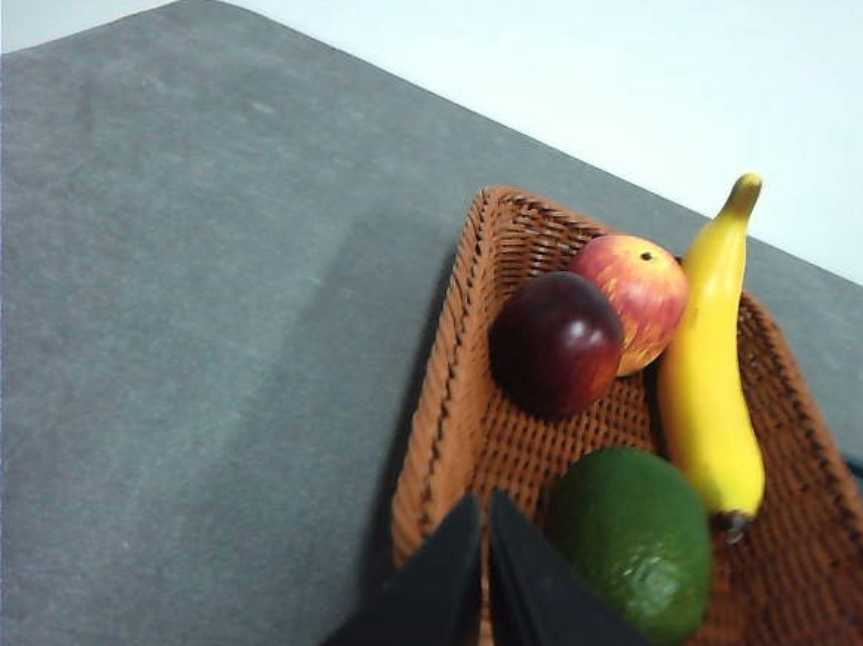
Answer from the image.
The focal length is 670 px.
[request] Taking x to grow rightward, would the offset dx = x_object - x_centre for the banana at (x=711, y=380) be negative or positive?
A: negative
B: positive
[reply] B
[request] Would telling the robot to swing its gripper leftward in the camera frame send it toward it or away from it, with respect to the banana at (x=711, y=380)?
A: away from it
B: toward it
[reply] A
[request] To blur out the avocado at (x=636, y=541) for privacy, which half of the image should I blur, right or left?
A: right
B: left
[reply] A
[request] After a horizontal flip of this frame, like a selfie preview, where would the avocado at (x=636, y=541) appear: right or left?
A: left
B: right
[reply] A
